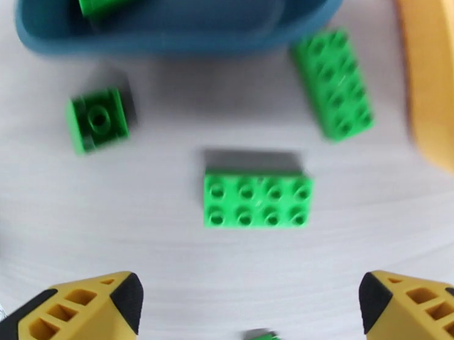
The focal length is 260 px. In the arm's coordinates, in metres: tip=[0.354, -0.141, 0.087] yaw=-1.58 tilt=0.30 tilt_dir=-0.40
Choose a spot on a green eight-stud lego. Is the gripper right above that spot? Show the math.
Green eight-stud lego: at (257, 200)
Going straight down, the gripper lands at: (231, 220)
Offset right in the picture: about 0.013 m
Offset up in the picture: about 0.020 m
Picture right, in the arm's axes = (cos(yaw), sin(yaw)) = (cos(-1.58), sin(-1.58)) = (-0.009, -1.000)
Picture up, in the arm's axes = (-sin(yaw), cos(yaw)) = (1.000, -0.009)
Move = offset right * picture right + offset up * picture up = 0.013 * (-0.009, -1.000) + 0.020 * (1.000, -0.009) = (0.020, -0.013) m
Target = tip + move = (0.354, -0.141) + (0.020, -0.013) = (0.374, -0.154) m
Length of the move = sqrt(0.020^2 + (-0.013)^2) = 0.024 m
Lined up (within 0.02 m)? 0.024 >= 0.02, so no
